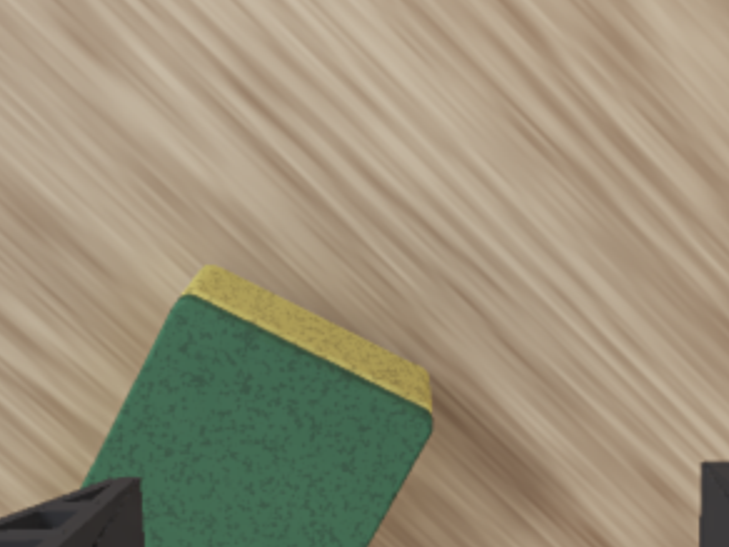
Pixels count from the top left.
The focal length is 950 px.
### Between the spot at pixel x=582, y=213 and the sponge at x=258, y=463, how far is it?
That's roughly 97 millimeters.

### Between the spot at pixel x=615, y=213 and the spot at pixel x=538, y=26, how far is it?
That's roughly 50 millimeters.

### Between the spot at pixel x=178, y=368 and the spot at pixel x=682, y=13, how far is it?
That's roughly 142 millimeters.

